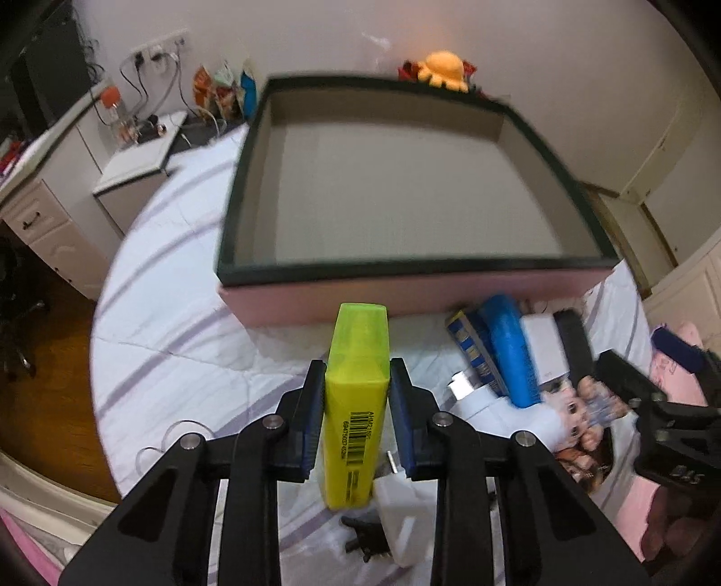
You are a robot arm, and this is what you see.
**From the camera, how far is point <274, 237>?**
0.19 meters

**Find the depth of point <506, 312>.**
0.16 meters

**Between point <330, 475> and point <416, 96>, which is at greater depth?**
Point <416, 96>

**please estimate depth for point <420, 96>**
0.24 meters

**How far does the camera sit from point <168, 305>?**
0.16 meters

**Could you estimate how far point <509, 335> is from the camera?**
0.15 meters

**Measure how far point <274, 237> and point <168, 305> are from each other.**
0.09 meters

